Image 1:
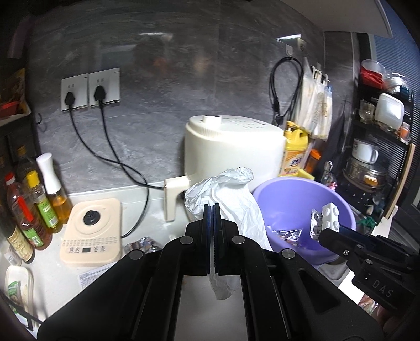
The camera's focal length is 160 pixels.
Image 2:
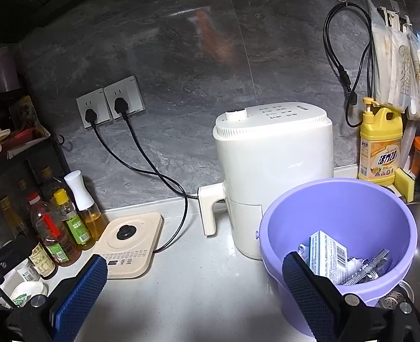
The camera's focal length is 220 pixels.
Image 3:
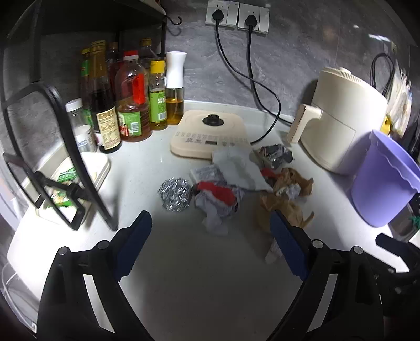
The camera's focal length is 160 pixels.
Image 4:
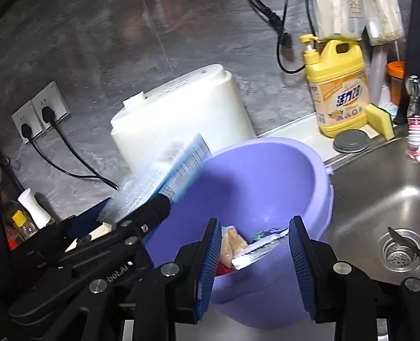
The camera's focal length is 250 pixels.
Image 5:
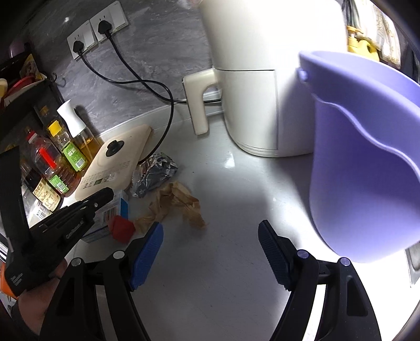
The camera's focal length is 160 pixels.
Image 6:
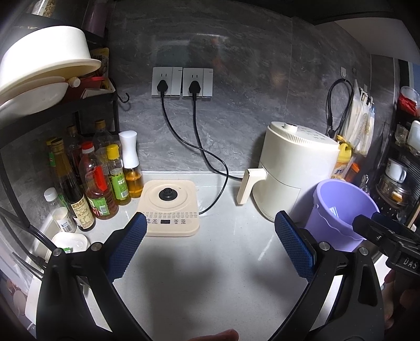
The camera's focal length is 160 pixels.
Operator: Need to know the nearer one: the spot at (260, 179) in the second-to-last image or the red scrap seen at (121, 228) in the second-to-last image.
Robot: The red scrap seen at (121, 228) in the second-to-last image.
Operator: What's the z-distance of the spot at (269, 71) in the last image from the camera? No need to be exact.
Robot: 419 mm.
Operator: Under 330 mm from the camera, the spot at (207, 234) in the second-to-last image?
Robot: Yes.
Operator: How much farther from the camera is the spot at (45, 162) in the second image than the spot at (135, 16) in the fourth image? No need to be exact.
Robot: 112 mm.
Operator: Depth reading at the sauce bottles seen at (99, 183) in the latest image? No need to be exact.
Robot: 337 mm.
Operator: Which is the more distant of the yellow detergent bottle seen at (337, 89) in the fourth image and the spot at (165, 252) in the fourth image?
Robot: The yellow detergent bottle seen at (337, 89) in the fourth image.
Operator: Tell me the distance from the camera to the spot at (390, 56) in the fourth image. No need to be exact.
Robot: 469 mm.
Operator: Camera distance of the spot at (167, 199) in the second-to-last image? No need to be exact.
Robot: 221 mm.
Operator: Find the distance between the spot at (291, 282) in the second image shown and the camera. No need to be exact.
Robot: 97 mm.
